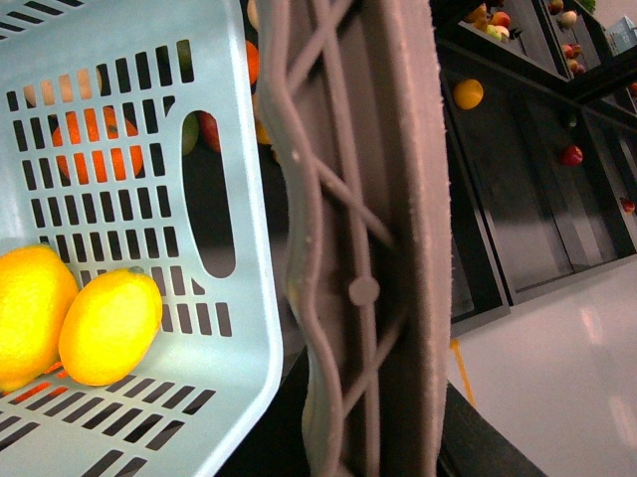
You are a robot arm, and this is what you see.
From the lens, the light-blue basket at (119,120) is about 10.2 inches away.
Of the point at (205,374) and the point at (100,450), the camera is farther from the point at (205,374).
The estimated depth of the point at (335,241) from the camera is 2.8 inches.
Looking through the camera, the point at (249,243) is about 9.2 inches away.
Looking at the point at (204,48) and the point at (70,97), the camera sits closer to the point at (204,48).
